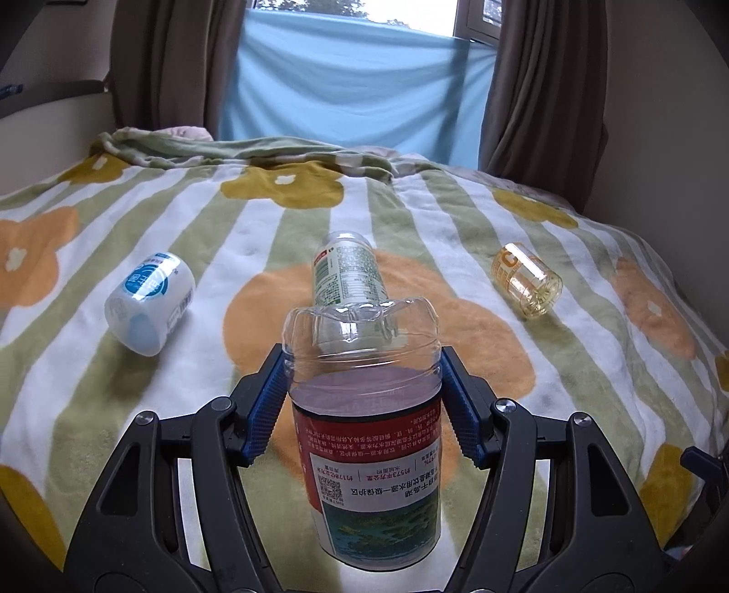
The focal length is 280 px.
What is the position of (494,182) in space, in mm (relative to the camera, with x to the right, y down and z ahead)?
(437, -334, 835)

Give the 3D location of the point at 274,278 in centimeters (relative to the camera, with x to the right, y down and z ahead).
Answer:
(-9.5, -0.4, 28.4)

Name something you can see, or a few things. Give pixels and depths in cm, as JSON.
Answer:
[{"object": "cup", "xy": [365, 438], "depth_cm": 7.8}]

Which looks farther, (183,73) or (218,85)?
(218,85)

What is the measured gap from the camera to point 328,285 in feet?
0.68

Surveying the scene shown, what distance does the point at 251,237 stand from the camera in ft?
1.13

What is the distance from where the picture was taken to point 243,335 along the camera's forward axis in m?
0.21

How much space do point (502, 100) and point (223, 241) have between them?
108.0cm

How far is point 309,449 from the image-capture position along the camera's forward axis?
0.08 metres

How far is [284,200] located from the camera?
1.451ft

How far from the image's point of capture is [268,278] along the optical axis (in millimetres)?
280

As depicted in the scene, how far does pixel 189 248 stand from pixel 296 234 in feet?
0.47

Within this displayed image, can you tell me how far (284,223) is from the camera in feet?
1.25

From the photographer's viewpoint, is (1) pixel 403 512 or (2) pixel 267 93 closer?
(1) pixel 403 512

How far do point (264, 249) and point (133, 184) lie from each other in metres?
0.39

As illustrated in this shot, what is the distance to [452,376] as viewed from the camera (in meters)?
0.09

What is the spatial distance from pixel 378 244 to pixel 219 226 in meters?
0.23

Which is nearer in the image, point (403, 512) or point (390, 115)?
point (403, 512)
